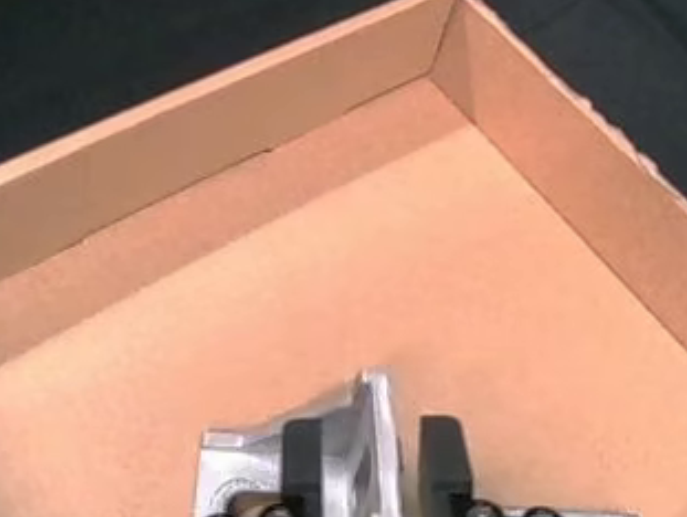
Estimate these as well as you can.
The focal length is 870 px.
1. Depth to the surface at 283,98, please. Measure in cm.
~25.0 cm
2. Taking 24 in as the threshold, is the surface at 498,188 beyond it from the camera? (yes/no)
no
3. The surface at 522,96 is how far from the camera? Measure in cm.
~26.5 cm
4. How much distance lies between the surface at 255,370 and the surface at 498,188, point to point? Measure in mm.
~99 mm
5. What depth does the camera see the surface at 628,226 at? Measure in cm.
~25.6 cm
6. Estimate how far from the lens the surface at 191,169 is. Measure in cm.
~24.6 cm
